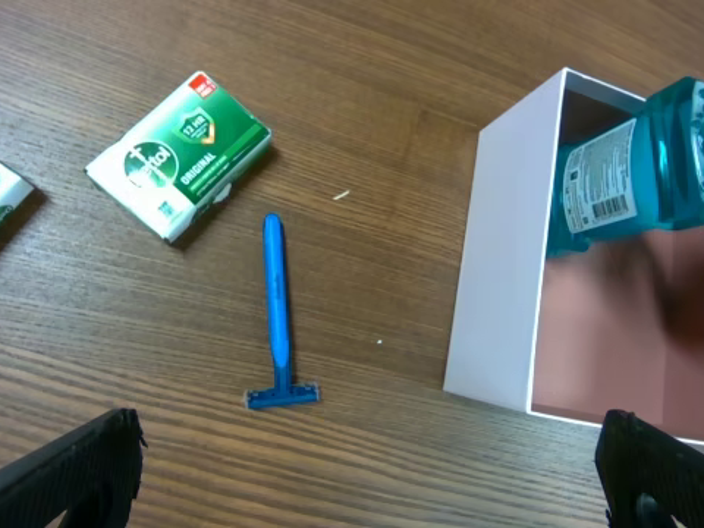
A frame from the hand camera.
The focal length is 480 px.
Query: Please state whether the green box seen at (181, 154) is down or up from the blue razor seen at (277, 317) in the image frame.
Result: up
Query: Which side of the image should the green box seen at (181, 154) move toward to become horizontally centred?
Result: right
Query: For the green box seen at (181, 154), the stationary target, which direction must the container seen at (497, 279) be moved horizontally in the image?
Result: left
